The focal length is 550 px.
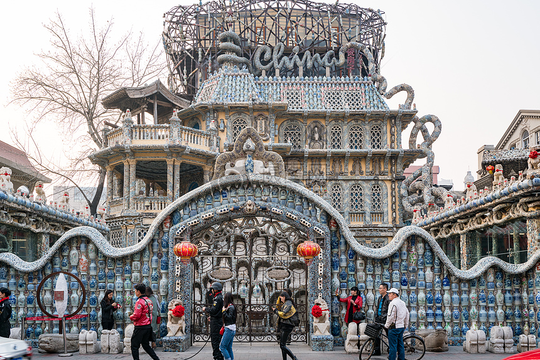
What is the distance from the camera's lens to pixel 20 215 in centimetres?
1507

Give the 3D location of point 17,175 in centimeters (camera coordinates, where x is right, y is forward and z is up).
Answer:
(-1439, 3142, 23)

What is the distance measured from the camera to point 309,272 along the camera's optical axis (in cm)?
1166

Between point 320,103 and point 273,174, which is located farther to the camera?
point 320,103

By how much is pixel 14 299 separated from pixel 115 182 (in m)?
14.2

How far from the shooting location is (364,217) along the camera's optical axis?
26172 mm

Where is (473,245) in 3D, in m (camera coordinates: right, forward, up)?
(6.55, 17.77, -2.12)

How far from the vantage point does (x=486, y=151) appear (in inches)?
1040

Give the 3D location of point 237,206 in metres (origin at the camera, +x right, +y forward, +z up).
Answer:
(-0.70, 11.70, -0.57)

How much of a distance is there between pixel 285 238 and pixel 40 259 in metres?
5.19

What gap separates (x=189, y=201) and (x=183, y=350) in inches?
122

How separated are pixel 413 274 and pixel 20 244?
11.5 m

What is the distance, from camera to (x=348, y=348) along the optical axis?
10891 mm

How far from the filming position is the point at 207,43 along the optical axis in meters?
32.2

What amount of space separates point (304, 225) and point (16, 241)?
938 centimetres

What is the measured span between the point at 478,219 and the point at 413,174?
1158 cm

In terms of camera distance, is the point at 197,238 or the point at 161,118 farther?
the point at 161,118

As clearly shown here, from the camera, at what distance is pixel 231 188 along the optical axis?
39.5 ft

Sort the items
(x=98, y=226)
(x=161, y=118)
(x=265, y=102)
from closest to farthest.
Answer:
1. (x=98, y=226)
2. (x=265, y=102)
3. (x=161, y=118)

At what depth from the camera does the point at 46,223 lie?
16.8 m

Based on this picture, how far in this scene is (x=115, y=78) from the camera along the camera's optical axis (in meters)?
27.8

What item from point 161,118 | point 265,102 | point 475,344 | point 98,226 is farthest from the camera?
point 161,118

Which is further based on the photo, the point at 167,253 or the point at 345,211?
the point at 345,211
